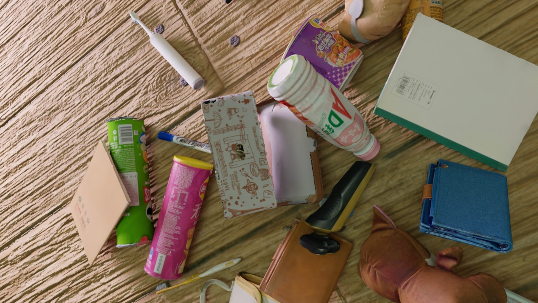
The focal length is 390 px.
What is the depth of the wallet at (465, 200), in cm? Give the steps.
Edges: (422, 194), (509, 215)
Real span parallel to the image plane ≈ 12.0 cm
Span in the image = √((509 - 422)² + (215 - 194)²) = 89 px
Distance = focal length · real span / span in the image = 390 · 12.0 / 89 = 52.6 cm
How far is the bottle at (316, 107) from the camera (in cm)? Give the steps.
Edges: (277, 66), (375, 157)
Real span parallel to the image plane ≈ 19.2 cm
Span in the image = √((375 - 277)² + (157 - 66)²) = 134 px
Distance = focal length · real span / span in the image = 390 · 19.2 / 134 = 55.9 cm
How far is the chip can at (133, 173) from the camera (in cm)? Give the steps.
Edges: (125, 116), (135, 245)
Real span parallel to the image plane ≈ 24.3 cm
Span in the image = √((135 - 125)² + (245 - 116)²) = 129 px
Distance = focal length · real span / span in the image = 390 · 24.3 / 129 = 73.5 cm
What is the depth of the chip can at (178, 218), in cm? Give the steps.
Edges: (193, 158), (161, 279)
Real span parallel to the image plane ≈ 22.3 cm
Span in the image = √((193 - 161)² + (279 - 158)²) = 125 px
Distance = focal length · real span / span in the image = 390 · 22.3 / 125 = 69.6 cm
